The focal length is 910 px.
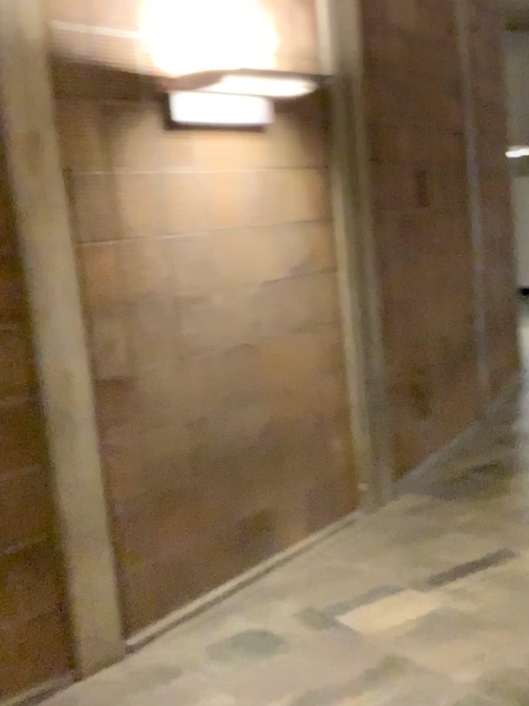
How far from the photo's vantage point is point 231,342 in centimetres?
397

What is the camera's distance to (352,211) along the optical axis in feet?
15.4

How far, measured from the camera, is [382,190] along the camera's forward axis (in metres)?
4.92

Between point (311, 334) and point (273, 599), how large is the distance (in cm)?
130

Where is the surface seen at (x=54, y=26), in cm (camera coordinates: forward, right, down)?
(318, -74, -114)

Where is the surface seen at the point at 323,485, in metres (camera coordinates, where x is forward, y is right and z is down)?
(4.53, 0.30, 0.66)

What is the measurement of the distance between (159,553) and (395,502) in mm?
1653

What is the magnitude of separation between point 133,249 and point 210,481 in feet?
3.46

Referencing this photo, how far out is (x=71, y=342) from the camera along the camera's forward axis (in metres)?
3.22

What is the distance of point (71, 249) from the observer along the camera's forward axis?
127 inches

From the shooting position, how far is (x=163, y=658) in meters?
3.37

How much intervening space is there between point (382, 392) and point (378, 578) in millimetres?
1272

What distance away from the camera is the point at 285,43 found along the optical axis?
4.32m

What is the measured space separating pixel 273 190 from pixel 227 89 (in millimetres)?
647

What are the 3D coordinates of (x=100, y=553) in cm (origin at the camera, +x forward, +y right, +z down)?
(338, -61, 75)

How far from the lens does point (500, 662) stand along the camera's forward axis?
3090 millimetres

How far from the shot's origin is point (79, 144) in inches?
129

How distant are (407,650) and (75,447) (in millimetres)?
1396
